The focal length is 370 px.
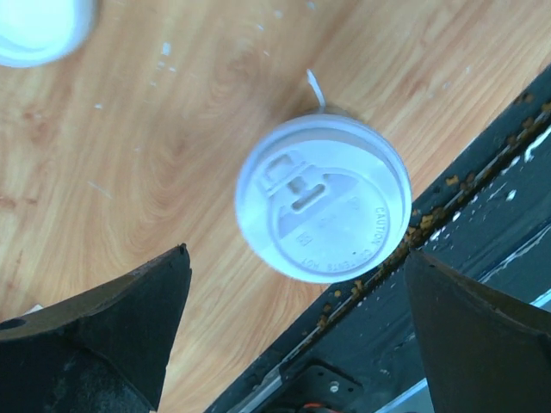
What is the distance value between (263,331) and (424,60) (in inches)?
11.20

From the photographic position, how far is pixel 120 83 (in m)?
0.273

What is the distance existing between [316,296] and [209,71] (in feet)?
0.700

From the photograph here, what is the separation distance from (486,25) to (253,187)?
0.182 meters

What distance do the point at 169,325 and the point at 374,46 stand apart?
0.208 m

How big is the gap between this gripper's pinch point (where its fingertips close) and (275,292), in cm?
21.0

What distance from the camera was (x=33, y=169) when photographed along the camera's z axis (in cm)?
31.7

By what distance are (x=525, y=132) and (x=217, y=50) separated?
23.3 cm

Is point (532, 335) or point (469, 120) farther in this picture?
point (469, 120)

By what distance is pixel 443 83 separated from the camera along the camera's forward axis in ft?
0.797

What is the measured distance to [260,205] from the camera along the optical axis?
0.592ft

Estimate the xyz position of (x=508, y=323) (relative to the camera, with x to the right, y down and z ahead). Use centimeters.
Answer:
(4.9, 2.5, 7.4)

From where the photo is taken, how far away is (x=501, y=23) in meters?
0.222

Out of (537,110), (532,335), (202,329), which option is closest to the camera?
(532,335)

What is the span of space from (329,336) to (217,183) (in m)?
0.193

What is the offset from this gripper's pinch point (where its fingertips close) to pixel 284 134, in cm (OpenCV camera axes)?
(-0.4, -5.3, 2.7)

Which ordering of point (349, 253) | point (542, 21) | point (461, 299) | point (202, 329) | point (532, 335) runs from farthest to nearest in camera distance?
point (202, 329) > point (542, 21) > point (349, 253) > point (461, 299) > point (532, 335)

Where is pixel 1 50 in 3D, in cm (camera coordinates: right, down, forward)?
(-16.9, -9.6, 24.0)

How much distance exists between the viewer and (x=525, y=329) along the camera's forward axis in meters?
0.069

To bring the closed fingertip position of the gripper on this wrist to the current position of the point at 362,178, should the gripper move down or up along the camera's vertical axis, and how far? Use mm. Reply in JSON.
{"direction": "up", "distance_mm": 32}

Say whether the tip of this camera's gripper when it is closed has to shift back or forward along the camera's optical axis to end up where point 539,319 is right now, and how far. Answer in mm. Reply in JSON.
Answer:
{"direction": "back", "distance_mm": 73}

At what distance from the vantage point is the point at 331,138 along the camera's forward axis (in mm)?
164

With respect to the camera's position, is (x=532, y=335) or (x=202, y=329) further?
(x=202, y=329)

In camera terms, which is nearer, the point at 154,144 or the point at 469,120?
the point at 469,120

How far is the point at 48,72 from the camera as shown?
10.86 inches

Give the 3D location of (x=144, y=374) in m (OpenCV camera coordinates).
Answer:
(-0.037, 0.048, 0.107)

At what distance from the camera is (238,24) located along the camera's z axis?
0.243 m
